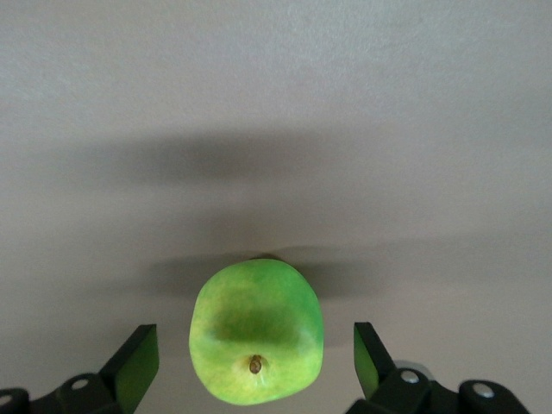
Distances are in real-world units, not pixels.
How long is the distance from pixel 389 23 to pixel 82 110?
182 mm

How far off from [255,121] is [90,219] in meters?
0.13

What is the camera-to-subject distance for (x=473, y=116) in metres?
0.19

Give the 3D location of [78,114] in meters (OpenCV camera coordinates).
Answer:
(-0.119, -0.056, 0.198)

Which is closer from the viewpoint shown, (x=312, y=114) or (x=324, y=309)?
(x=312, y=114)

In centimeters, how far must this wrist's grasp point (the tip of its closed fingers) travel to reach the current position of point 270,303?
1.6

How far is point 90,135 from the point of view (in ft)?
0.66

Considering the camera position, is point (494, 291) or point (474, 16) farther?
point (494, 291)

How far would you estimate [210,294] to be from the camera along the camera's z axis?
18.5 cm

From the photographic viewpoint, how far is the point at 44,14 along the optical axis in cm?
18.2

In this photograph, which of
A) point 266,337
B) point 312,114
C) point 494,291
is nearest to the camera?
point 266,337

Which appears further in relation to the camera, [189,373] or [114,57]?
[189,373]

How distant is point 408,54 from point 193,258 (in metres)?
0.18

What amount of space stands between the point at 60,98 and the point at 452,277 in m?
0.27

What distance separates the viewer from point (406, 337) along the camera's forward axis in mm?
241

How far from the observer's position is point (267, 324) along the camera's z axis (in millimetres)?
169

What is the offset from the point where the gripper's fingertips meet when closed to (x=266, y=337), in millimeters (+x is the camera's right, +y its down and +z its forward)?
(5, 6, 5)

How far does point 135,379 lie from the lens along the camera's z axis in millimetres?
125

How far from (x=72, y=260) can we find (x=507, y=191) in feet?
0.95

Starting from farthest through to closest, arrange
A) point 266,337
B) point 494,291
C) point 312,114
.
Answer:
1. point 494,291
2. point 312,114
3. point 266,337

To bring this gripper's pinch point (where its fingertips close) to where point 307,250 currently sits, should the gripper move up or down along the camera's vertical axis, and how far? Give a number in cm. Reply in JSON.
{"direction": "up", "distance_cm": 3.2}

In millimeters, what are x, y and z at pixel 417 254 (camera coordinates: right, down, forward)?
(92, 30, 220)

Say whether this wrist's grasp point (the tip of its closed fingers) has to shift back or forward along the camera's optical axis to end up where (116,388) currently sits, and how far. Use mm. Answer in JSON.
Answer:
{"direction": "back", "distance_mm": 52}

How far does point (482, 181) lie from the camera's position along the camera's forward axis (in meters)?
0.20

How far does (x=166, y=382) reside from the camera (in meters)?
0.26

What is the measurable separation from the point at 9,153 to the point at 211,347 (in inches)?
6.87

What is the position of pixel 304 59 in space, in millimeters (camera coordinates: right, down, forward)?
(15, -83, 185)
